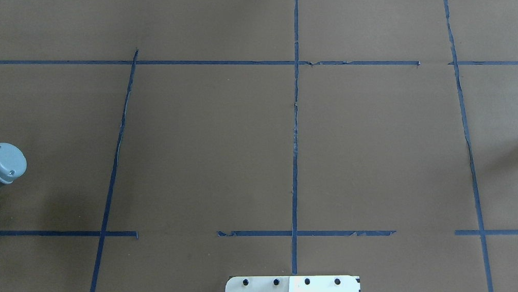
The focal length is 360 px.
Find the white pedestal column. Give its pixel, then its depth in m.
(265, 283), 0.708 m
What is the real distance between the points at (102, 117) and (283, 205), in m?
0.472
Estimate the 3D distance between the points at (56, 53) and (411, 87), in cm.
88.4
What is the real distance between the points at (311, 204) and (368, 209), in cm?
12.5
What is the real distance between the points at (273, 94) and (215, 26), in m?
0.247
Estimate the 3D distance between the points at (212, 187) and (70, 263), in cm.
31.4
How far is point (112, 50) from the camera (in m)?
0.902
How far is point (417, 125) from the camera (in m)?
0.846
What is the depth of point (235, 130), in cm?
83.2
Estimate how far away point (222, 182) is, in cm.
79.3
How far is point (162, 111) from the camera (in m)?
0.850
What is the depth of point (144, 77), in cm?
88.2
